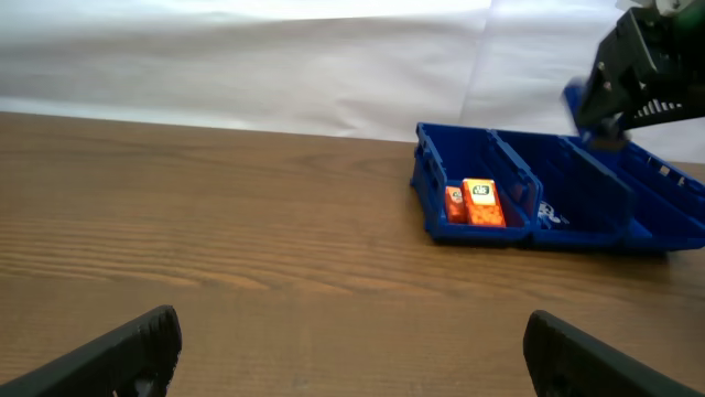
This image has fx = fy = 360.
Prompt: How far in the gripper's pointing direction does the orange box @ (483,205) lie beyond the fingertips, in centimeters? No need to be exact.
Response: 28 cm

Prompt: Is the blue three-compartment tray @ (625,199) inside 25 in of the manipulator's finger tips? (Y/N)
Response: Y

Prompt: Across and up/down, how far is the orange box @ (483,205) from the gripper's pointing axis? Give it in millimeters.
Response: right by 132 mm, then down by 104 mm

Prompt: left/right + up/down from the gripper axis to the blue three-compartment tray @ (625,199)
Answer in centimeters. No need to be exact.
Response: right by 27 cm, then down by 9 cm

